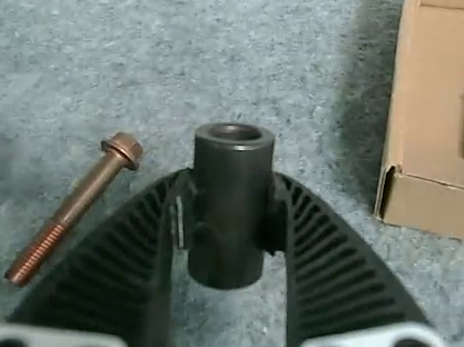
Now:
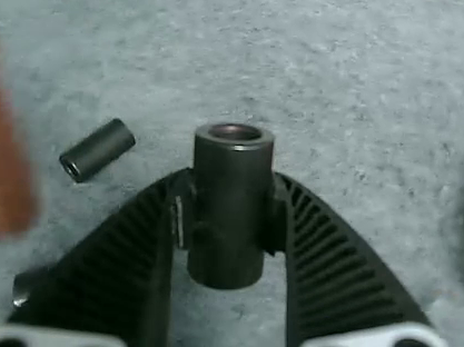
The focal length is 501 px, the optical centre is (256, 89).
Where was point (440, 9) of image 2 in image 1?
out of view
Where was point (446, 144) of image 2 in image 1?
[317, 65]
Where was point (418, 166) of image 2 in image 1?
[293, 92]
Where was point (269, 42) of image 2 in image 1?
[132, 3]
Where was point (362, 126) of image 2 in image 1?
[234, 67]
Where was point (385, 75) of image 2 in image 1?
[253, 11]
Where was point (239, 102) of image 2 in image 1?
[107, 71]
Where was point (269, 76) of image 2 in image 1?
[136, 37]
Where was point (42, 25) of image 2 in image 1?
out of view
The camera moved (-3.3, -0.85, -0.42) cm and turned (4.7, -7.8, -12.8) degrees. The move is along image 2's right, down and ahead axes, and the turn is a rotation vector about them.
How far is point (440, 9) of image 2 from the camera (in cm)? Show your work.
In image 1: out of view, so can't triangulate
Depth by eye ≈ 37.3 cm
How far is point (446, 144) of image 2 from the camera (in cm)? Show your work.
In image 1: (317, 65)
Lens distortion: small
Corrected for the turn = (317, 65) rotated by (-4.7, 7.8, 12.8) degrees = (387, 128)
Shift in x = 387 − 446 = -59 px
Pixels from centre = 387 − 256 = 131 px
Depth = (focal length × move right − pixels from centre × move ahead) / shift = (501 × (-3.3) − 131 × (-0.42)) / (-59) = (-1653.3 − (-55.02)) / (-59) = -1598.28 / (-59) = 27.1 cm
